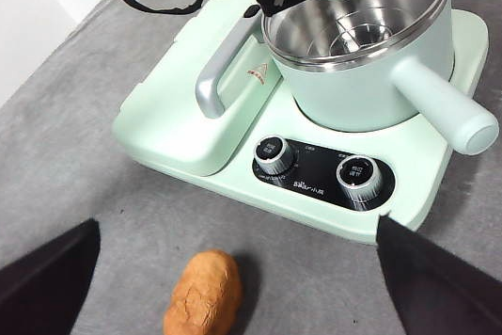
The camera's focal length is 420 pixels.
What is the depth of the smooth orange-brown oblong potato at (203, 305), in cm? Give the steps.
Real size ≈ 5.7 cm
Edge pixels: (172, 294), (234, 316)
Apparent size = √((234 - 172)² + (316 - 294)²) = 66 px
Depth = focal length · real size / apparent size = 420 · 5.7 / 66 = 36.3 cm
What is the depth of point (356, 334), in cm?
33.2
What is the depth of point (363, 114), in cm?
36.0
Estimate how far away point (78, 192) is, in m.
0.59
